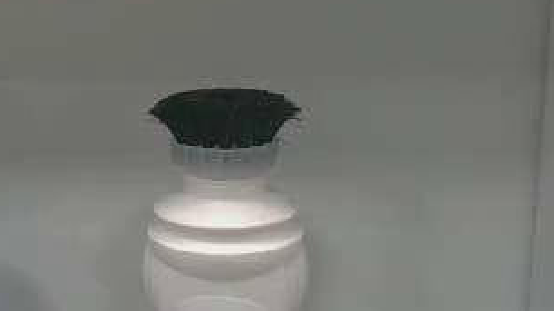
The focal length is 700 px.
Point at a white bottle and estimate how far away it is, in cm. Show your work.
Pixel: (225, 263)
Edge pixels: (145, 278), (307, 275)
Span in pixels = √((307 − 145)² + (278 − 275)²) = 162 px
Real span ≈ 4.0 cm
Distance from the camera = focal length × real span / span in pixels = 700 × 4.0 / 162 = 17.3 cm
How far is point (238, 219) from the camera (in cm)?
16.7
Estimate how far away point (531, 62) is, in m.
0.213
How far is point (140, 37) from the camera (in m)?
0.219
